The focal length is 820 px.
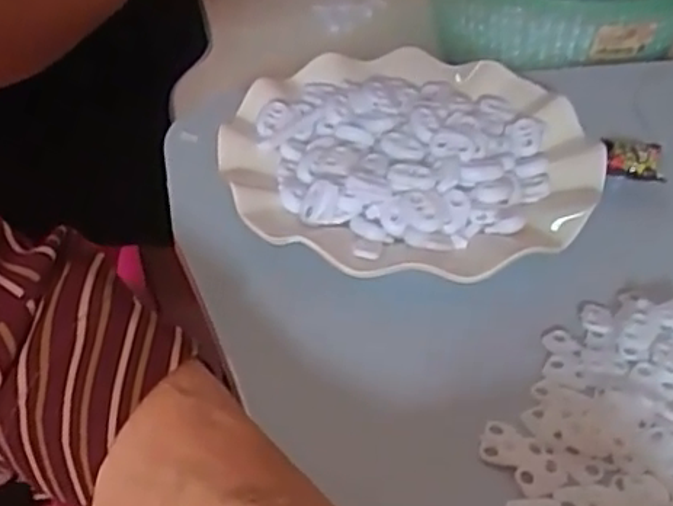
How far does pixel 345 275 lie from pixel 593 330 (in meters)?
0.104

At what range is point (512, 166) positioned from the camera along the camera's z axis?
1.270ft

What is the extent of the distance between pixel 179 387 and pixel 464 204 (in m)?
0.160

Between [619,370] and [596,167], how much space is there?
110 mm

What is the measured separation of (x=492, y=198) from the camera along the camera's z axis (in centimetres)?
36.5

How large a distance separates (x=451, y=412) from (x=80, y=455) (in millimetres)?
133

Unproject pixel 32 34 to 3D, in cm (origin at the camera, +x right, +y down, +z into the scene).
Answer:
(-22.0, -15.9, 60.3)

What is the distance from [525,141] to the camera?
40.2cm

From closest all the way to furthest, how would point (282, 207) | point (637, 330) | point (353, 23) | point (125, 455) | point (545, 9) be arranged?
point (125, 455)
point (637, 330)
point (282, 207)
point (545, 9)
point (353, 23)

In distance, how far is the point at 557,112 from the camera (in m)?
0.419

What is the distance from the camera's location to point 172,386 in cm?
26.0

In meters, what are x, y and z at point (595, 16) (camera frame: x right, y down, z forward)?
(0.175, -0.160, 0.551)

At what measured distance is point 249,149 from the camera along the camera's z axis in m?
0.399

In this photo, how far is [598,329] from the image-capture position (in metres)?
0.332

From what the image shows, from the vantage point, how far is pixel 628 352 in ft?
1.042

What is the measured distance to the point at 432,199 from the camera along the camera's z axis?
1.169 feet

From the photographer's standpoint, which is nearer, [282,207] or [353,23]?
[282,207]

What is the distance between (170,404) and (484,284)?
0.138 meters

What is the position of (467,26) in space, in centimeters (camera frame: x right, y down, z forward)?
(9.8, -16.8, 61.0)

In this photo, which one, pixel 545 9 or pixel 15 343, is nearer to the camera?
pixel 15 343

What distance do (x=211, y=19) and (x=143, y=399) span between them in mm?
583

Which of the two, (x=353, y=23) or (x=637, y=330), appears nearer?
(x=637, y=330)

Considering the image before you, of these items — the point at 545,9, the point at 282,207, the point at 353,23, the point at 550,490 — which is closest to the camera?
the point at 550,490
